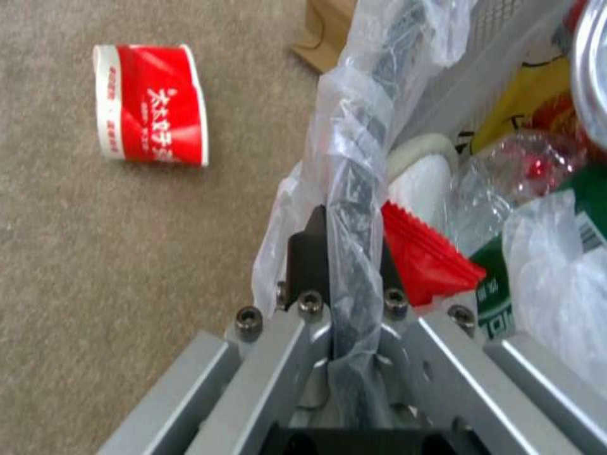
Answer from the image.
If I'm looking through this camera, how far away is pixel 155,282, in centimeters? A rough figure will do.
32
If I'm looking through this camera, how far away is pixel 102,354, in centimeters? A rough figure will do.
29
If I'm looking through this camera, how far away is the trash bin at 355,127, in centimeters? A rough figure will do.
11
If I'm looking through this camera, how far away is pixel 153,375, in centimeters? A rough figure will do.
29
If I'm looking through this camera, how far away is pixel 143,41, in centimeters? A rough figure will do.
42
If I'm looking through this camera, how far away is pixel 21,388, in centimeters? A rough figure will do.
27
